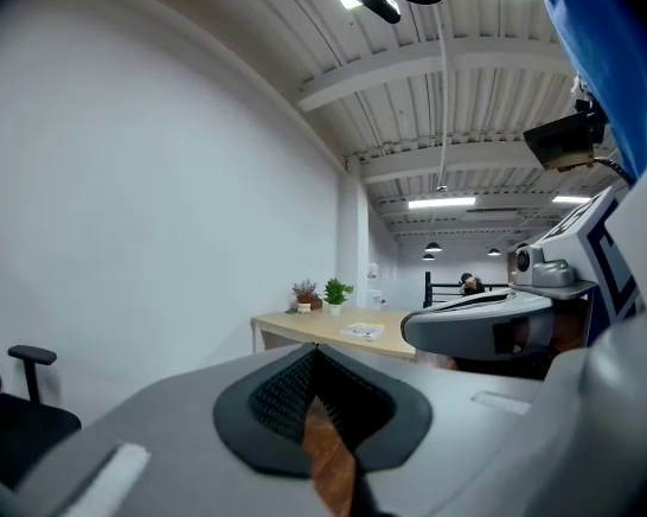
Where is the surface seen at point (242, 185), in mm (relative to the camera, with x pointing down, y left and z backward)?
(-499, 547, -1092)

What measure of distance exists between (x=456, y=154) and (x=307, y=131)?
2064mm

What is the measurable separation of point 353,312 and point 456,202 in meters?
2.73

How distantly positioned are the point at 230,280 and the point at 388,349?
94.1 centimetres

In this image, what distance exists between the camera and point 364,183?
9.258 feet

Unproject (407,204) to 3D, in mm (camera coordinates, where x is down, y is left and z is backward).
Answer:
(-1329, -2081, -4154)

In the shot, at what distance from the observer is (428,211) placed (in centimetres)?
426.6

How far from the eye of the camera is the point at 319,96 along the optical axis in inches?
51.86

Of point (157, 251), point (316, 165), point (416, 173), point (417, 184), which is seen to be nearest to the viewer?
point (157, 251)

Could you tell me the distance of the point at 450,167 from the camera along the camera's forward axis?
2.11 meters

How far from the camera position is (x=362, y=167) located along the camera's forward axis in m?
2.78

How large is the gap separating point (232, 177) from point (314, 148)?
132.6 cm

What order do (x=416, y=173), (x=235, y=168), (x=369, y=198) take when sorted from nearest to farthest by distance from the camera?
(x=235, y=168) < (x=416, y=173) < (x=369, y=198)

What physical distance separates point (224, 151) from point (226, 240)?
59.1 cm

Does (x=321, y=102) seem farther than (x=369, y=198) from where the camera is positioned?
No

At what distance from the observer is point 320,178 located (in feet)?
6.77

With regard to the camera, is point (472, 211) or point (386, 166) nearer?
point (386, 166)

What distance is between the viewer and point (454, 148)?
2.02 m

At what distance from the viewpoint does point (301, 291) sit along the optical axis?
4.590 feet

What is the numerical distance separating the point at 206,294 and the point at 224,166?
0.80 m

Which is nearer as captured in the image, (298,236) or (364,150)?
(298,236)

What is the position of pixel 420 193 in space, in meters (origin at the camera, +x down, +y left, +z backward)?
(-1.451, -2.198, -3.689)

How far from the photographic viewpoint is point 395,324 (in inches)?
42.58
